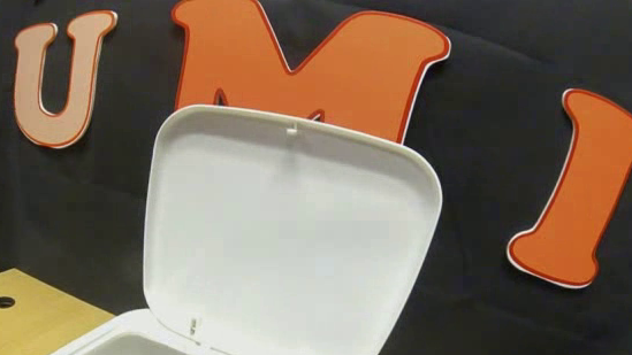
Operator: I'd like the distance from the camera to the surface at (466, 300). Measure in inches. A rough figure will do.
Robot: 17 inches
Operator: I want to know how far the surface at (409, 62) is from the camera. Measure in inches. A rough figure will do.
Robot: 16 inches
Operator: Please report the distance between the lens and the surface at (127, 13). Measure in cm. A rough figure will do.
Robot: 46 centimeters
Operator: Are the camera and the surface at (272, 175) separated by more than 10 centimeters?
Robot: Yes
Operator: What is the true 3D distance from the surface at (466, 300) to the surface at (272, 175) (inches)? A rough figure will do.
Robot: 14 inches
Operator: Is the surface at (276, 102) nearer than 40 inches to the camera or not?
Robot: Yes
